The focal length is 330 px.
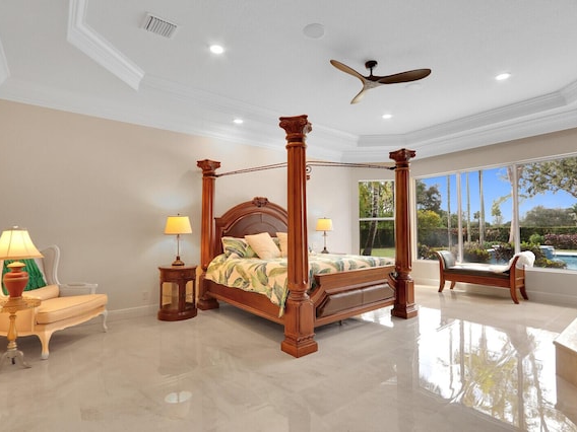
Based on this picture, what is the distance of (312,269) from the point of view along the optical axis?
351 cm

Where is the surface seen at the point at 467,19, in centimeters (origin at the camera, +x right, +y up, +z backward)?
(164, 179, -294)

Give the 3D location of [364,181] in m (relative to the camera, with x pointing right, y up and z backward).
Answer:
(1.70, 0.79, -7.28)

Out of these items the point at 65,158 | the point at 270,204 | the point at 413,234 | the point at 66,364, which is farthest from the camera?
the point at 413,234

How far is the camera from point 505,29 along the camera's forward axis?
3079mm

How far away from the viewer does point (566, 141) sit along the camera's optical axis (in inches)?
194

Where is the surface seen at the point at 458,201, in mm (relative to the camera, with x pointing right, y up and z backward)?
(3356, 291, -6343)

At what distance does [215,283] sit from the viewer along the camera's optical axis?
4.71 m

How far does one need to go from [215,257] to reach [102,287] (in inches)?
58.2

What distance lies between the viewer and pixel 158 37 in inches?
127

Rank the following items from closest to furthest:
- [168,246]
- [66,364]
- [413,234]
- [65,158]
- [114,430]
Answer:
[114,430], [66,364], [65,158], [168,246], [413,234]

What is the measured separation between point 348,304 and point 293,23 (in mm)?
2930

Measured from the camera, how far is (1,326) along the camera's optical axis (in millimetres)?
3060

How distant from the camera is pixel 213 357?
10.0 ft

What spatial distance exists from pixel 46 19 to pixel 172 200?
100 inches

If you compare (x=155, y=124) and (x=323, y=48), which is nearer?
(x=323, y=48)

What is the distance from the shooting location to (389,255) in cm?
722

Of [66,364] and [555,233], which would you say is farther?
[555,233]

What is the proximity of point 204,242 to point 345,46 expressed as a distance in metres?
3.21

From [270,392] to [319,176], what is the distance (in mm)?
4934

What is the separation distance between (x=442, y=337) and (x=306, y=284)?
64.6 inches

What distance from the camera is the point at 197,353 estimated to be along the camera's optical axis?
3.16 meters

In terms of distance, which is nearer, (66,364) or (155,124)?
(66,364)
